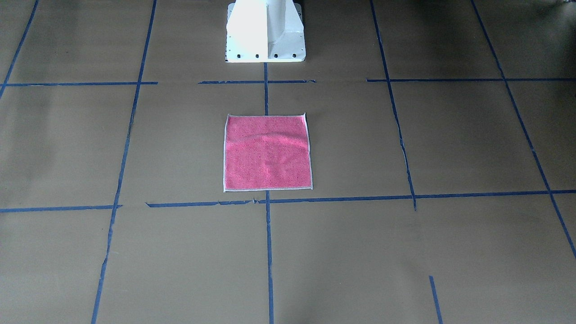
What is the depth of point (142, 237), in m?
0.78
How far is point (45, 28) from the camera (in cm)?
104.9
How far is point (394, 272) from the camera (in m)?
0.77
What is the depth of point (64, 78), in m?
0.97
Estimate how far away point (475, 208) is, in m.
0.85
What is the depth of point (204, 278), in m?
0.75
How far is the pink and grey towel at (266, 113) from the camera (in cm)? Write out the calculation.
Edges: (228, 114), (304, 112)
True size ≈ 23.0 cm
Size in the image = sqrt((304 - 228)^2 + (114 - 112)^2) = 76 px
Focal length ≈ 310 px
Depth = focal length * true size / size in the image = 310 * 23.0 / 76 = 93.8 cm
